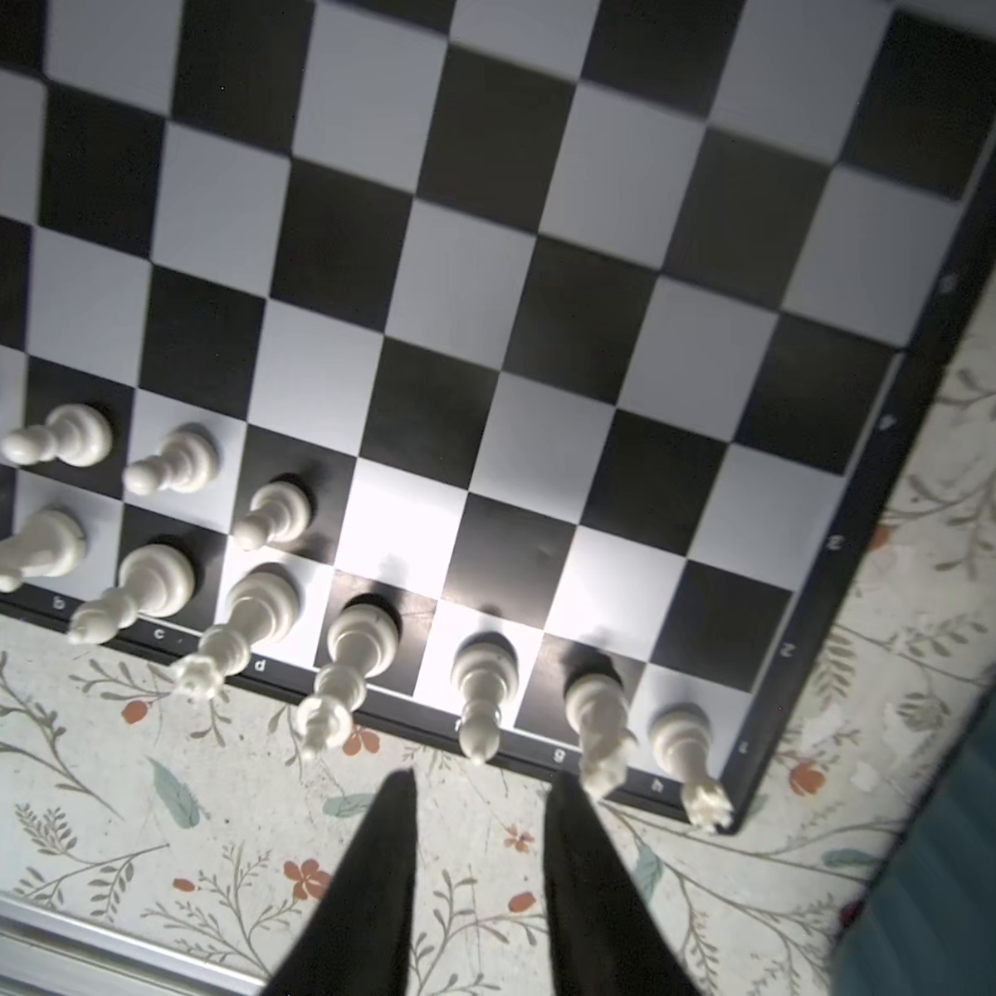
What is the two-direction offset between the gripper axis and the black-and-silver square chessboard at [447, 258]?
7 millimetres to the left, then 72 millimetres up

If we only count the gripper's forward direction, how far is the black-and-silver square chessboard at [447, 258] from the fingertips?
89 millimetres

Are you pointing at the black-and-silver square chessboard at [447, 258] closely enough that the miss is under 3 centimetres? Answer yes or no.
no

